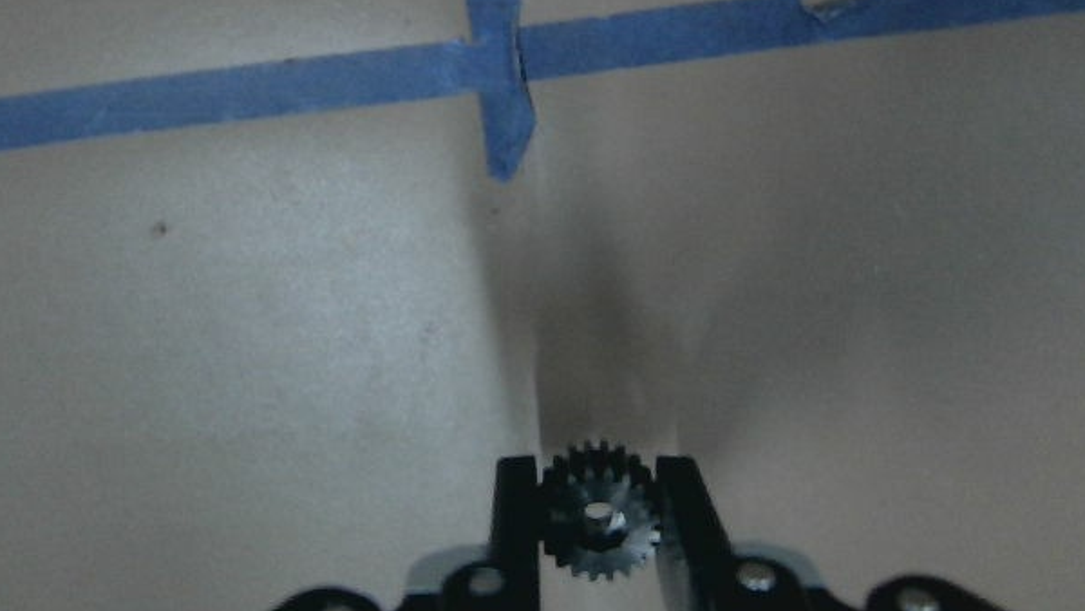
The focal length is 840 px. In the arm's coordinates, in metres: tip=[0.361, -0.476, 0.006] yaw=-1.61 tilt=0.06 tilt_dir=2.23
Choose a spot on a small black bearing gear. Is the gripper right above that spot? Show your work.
Small black bearing gear: at (599, 514)
Spot straight below the gripper: (595, 510)
Gap right in the picture ≈ 0.001 m
Gap up in the picture ≈ 0.008 m
Picture right, in the arm's axes = (cos(yaw), sin(yaw)) = (cos(-1.61), sin(-1.61)) = (-0.039, -0.999)
Picture up, in the arm's axes = (-sin(yaw), cos(yaw)) = (0.999, -0.039)
Move = gap right * picture right + gap up * picture up = 0.001 * (-0.039, -0.999) + 0.008 * (0.999, -0.039) = (0.008, -0.001) m
New position = tip + move = (0.361, -0.476) + (0.008, -0.001) = (0.369, -0.477) m
Length of the move = sqrt(0.008^2 + (-0.001)^2) = 0.008 m
Lined up (within 0.02 m)? 0.008 < 0.02, so yes
